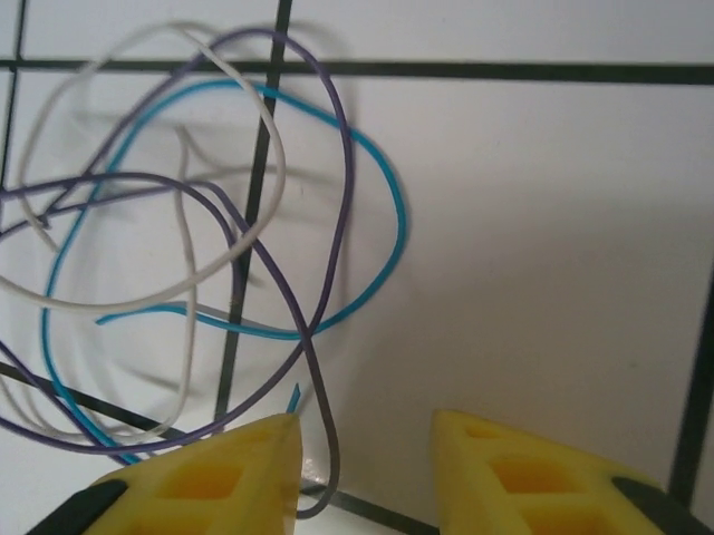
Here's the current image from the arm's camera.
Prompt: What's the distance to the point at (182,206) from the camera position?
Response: Looks like 12.0 cm.

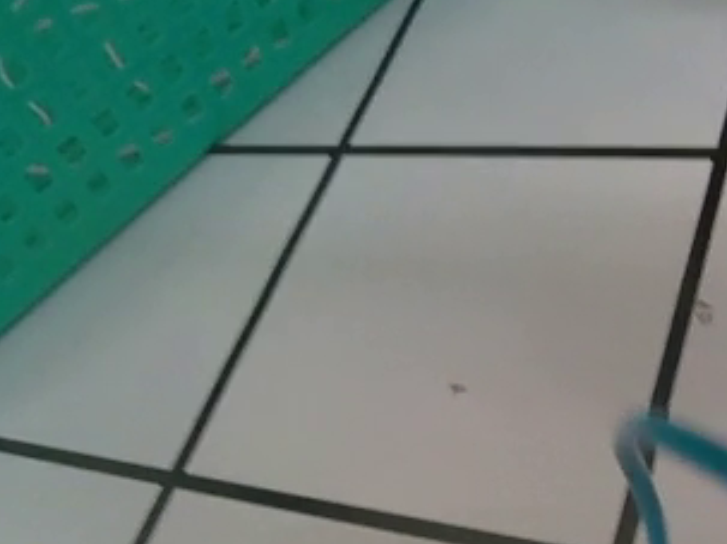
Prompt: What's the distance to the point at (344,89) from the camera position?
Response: Looks like 27.6 cm.

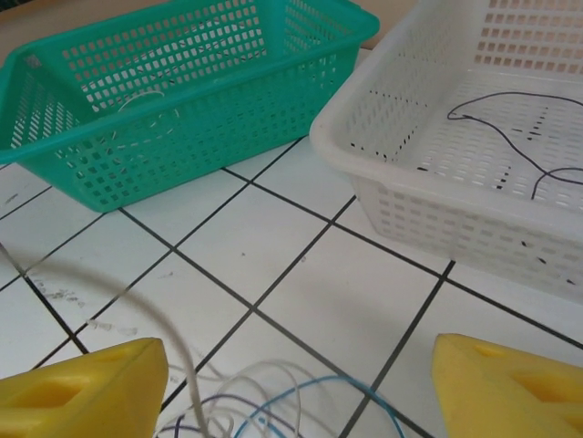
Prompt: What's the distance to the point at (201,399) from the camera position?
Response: Looks like 22.9 cm.

